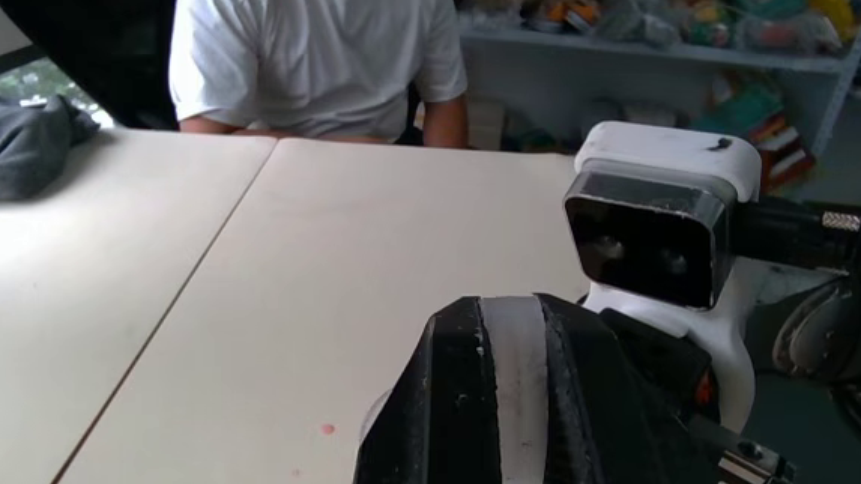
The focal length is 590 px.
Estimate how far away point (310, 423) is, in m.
0.355
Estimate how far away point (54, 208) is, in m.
0.538
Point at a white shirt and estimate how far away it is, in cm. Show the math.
Pixel: (305, 48)
Edge pixels: (175, 25), (456, 25)
Apparent span = 456 - 175 = 281 px
Real span ≈ 48.2 cm
Distance = focal length · real span / apparent span = 590 · 48.2 / 281 = 101.2 cm
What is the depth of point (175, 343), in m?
0.404
